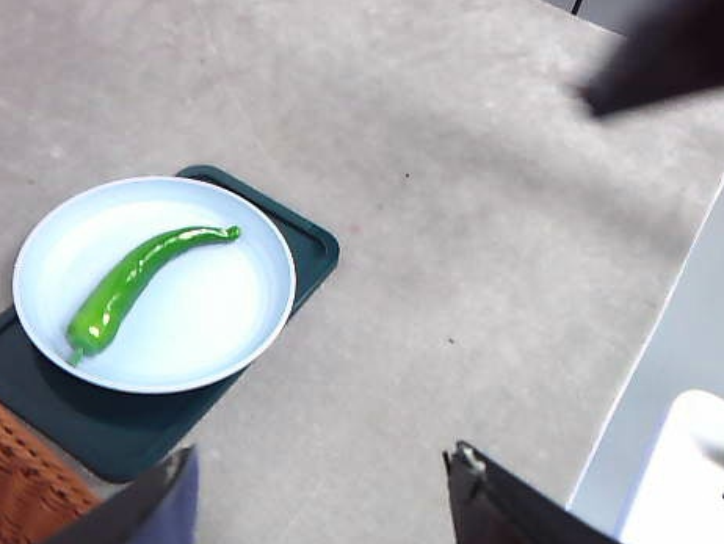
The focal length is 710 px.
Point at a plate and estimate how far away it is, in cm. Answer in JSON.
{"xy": [213, 308], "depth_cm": 53.9}
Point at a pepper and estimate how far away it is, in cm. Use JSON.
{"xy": [91, 330], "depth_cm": 49.2}
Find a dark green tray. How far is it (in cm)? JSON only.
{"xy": [116, 431], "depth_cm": 47.1}
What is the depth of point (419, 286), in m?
0.578
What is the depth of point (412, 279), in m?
0.582
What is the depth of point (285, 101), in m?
0.697
